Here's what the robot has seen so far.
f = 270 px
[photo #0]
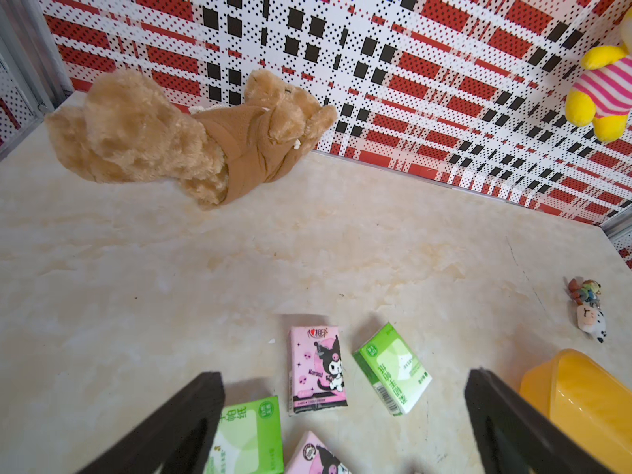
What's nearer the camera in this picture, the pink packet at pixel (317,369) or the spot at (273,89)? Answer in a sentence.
Between the pink packet at pixel (317,369) and the spot at (273,89), the one closer to the camera is the pink packet at pixel (317,369).
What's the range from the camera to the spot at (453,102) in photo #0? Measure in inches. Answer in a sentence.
As far as I can tell, the spot at (453,102) in photo #0 is 17.7 inches from the camera.
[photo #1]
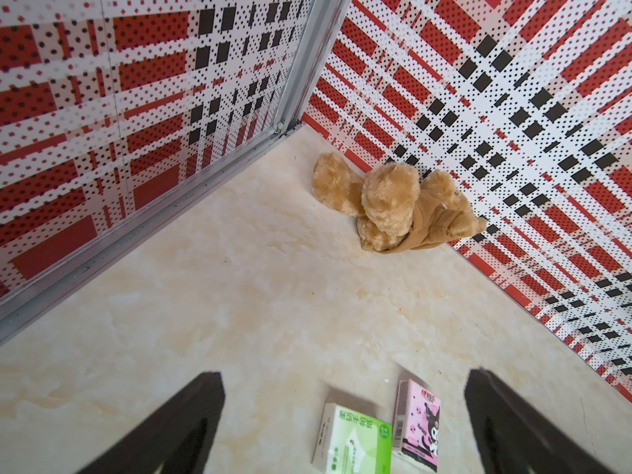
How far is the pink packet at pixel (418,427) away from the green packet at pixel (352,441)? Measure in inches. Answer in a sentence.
Taking depth into account, the pink packet at pixel (418,427) and the green packet at pixel (352,441) are 3.5 inches apart.
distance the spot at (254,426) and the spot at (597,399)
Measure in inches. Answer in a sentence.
The actual distance between the spot at (254,426) and the spot at (597,399) is close to 28.3 inches.
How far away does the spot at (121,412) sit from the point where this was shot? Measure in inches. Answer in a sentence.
The camera sees the spot at (121,412) at a depth of 9.4 inches.
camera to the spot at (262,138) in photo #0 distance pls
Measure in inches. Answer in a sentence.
Along the camera's viewing axis, the spot at (262,138) in photo #0 is 12.1 inches out.
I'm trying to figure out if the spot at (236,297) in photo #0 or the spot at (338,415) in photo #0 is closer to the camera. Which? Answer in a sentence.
Measured from the camera, the closer of the spot at (236,297) in photo #0 and the spot at (338,415) in photo #0 is the spot at (338,415) in photo #0.
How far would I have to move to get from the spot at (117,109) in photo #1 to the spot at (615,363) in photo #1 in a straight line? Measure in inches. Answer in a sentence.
The spot at (117,109) in photo #1 and the spot at (615,363) in photo #1 sit about 40.5 inches from each other.
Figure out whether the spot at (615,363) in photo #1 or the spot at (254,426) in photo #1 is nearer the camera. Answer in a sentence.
In the comparison between the spot at (254,426) in photo #1 and the spot at (615,363) in photo #1, the closer to the camera is the spot at (254,426) in photo #1.
